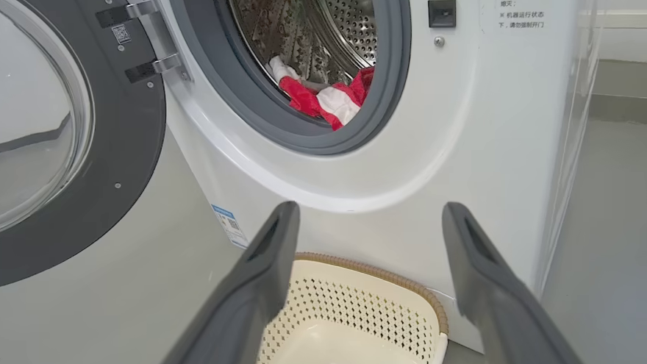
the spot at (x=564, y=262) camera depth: 575 mm
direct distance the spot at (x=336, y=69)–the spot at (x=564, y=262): 520 mm
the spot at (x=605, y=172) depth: 710 mm
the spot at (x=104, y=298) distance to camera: 802 mm
